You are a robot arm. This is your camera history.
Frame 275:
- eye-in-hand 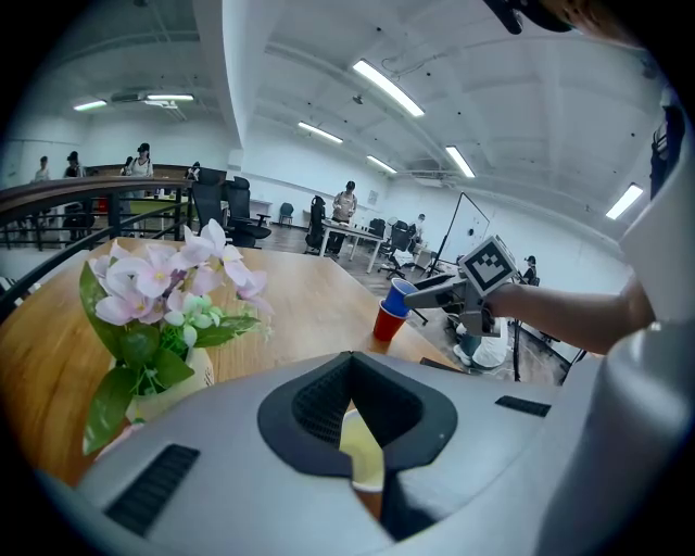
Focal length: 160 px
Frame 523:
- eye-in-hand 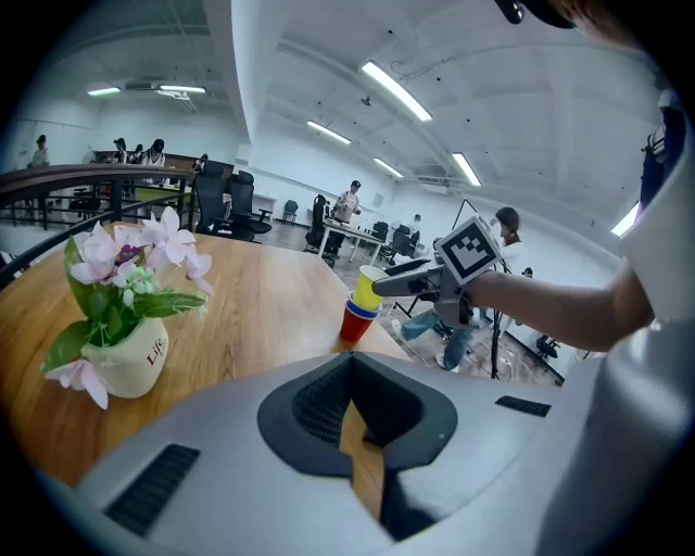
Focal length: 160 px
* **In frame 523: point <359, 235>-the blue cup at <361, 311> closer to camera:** blue cup at <361, 311>
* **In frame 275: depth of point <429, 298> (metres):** 0.26
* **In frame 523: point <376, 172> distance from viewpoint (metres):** 5.47
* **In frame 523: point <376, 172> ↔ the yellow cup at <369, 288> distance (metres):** 6.52
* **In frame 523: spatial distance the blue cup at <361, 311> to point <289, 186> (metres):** 5.66
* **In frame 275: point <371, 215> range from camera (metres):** 6.10
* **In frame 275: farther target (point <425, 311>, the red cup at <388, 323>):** point <425, 311>
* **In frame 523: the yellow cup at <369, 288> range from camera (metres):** 0.29
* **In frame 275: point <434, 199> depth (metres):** 4.81
